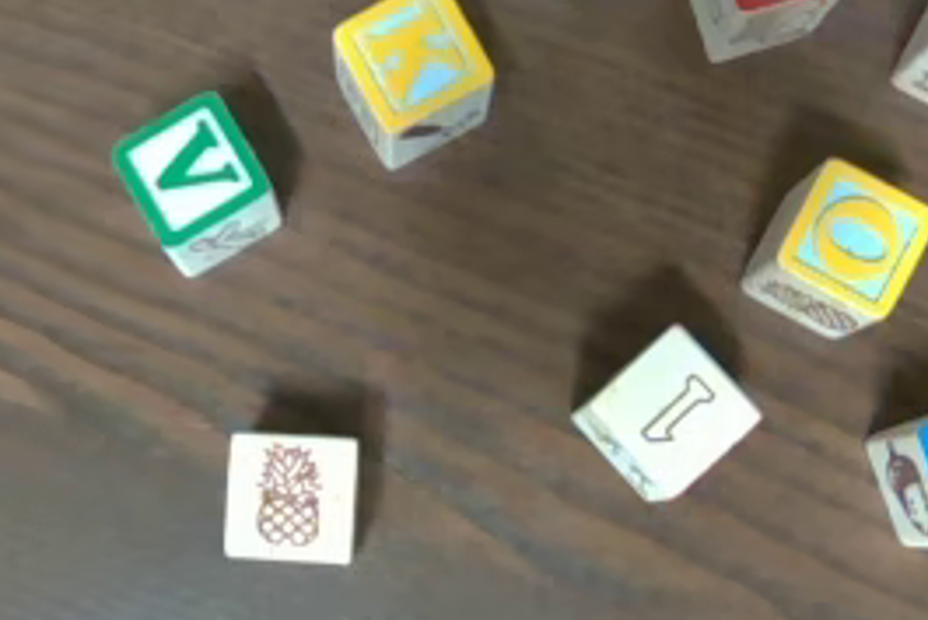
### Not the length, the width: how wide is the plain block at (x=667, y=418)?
3.2 cm

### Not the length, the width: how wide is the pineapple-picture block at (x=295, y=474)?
3.0 cm

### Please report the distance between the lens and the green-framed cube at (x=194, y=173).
27.4 cm

